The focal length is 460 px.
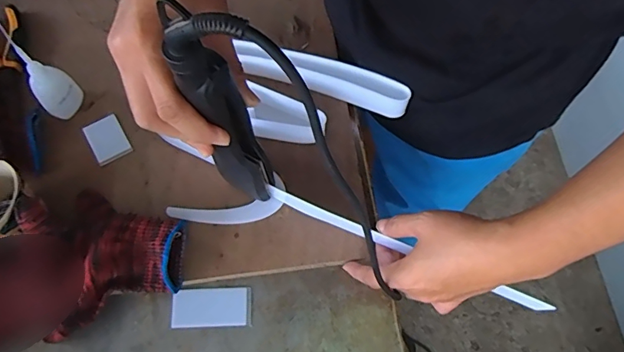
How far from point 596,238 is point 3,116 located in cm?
58.3

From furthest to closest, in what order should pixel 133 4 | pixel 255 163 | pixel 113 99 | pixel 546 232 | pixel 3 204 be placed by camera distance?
pixel 113 99 > pixel 3 204 > pixel 255 163 > pixel 546 232 > pixel 133 4

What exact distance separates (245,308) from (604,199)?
0.34m

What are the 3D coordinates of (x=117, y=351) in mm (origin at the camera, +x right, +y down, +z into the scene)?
(-198, 178, 469)

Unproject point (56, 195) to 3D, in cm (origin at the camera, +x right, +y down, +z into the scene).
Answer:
(-27.4, 2.1, 49.3)

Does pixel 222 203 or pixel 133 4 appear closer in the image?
pixel 133 4

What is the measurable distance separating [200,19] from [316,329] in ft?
1.16

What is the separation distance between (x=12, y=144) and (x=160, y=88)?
31.3cm

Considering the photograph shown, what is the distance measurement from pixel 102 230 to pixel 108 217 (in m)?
0.02

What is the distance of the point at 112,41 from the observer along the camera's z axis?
301 millimetres

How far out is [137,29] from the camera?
0.29 m

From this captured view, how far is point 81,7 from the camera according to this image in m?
0.59

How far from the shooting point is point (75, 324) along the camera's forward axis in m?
0.43

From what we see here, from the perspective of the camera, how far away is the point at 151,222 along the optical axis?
47.8 centimetres

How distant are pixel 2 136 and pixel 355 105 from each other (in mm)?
395

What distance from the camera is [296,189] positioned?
0.51m

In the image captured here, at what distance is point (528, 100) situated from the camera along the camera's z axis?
1.485 ft

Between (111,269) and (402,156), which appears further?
(402,156)

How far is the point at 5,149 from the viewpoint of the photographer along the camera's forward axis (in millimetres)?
499

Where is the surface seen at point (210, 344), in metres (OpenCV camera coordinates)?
(-0.104, 0.173, 0.473)

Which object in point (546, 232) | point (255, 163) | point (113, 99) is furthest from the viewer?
point (113, 99)

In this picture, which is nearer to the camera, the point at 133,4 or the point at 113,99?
the point at 133,4

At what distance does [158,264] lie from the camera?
46.8 cm
